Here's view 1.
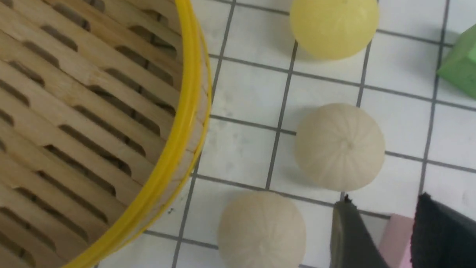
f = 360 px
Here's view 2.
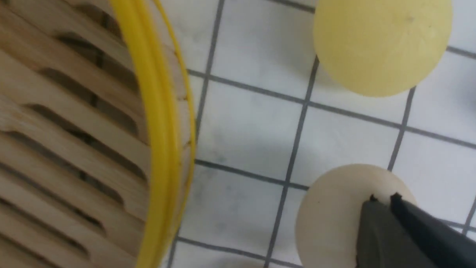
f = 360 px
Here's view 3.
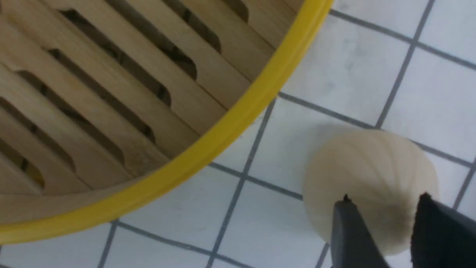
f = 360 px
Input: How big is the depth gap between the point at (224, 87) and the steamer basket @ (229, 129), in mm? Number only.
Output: 38
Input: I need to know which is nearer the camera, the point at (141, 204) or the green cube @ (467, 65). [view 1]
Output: point at (141, 204)
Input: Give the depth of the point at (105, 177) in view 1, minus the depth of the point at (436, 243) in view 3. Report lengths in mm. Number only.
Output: 115
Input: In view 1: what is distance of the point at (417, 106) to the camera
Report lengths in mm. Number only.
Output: 231
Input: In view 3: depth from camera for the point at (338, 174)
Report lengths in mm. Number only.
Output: 135
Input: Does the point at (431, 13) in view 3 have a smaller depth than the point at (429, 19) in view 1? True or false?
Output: True.
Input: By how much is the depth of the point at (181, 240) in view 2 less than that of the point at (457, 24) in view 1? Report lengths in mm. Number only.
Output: 58
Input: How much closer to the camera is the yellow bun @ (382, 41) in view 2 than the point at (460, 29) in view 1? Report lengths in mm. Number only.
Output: 108
